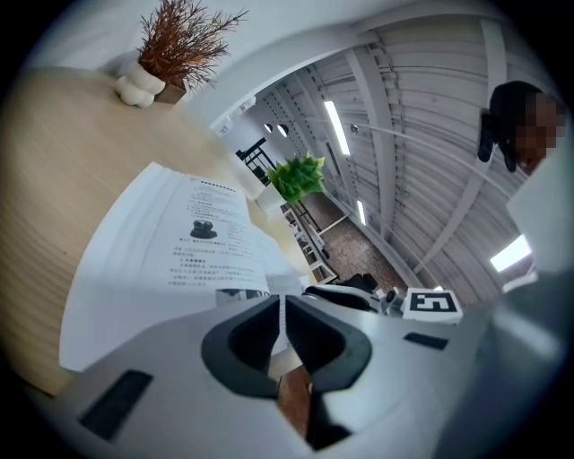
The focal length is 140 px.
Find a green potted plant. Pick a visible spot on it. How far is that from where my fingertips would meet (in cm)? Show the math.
Where the fingertips would meet: pixel (295, 291), depth ≈ 11.0 cm
Green potted plant: pixel (296, 179), depth ≈ 48.6 cm
Ahead = object depth - fingertip depth = 48.6 - 11.0 = 37.6 cm
Right of the fingertips ≈ 2.9 cm
Down from the fingertips ≈ -23.7 cm
Straight-line distance = sqrt(ahead^2 + right^2 + down^2) = sqrt(37.6^2 + 2.9^2 + (-23.7)^2) = 44.5 cm
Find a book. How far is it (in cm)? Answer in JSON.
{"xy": [178, 247], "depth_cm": 10.8}
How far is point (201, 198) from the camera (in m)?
0.172
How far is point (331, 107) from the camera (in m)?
1.802
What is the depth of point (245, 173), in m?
0.664
